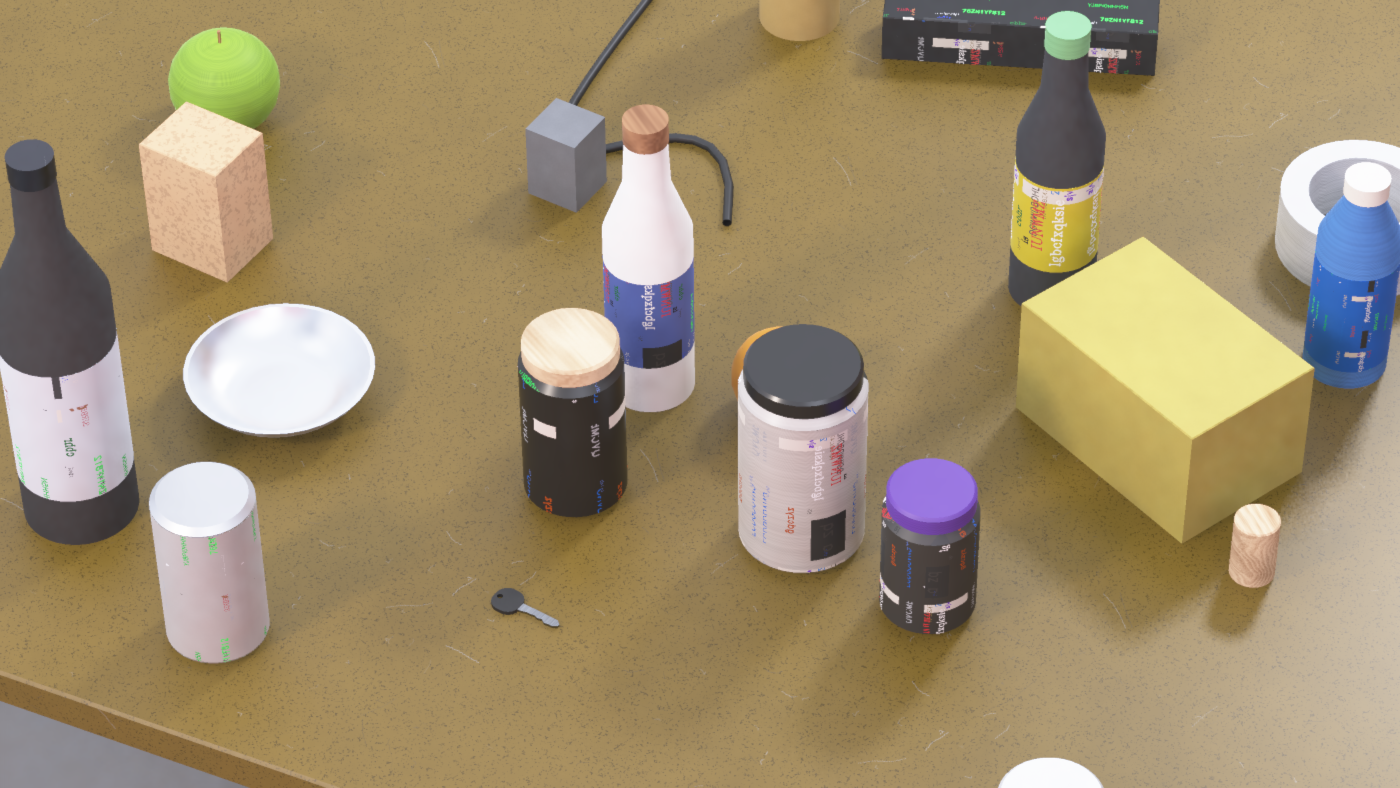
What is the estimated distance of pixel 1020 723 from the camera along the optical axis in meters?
2.686

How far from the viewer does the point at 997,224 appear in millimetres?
3030

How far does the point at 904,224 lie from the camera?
3.031m

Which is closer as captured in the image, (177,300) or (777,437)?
(777,437)

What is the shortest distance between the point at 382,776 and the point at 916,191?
65.3cm

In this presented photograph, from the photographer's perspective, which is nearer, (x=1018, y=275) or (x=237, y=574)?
(x=237, y=574)

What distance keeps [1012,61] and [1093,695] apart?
62.5 centimetres

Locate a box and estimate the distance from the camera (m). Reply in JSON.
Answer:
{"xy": [206, 191], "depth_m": 2.940}

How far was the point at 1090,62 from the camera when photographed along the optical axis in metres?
3.146

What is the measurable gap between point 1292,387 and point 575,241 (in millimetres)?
540

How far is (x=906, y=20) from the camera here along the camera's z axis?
3.138 metres

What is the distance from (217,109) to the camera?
3060 millimetres

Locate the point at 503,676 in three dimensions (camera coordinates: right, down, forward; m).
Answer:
(-0.124, 0.179, 2.719)

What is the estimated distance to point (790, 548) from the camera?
276.1 cm

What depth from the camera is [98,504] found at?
9.145 ft

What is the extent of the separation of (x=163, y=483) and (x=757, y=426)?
1.223 feet

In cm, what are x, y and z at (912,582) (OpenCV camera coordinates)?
(13.4, 11.9, 270.5)
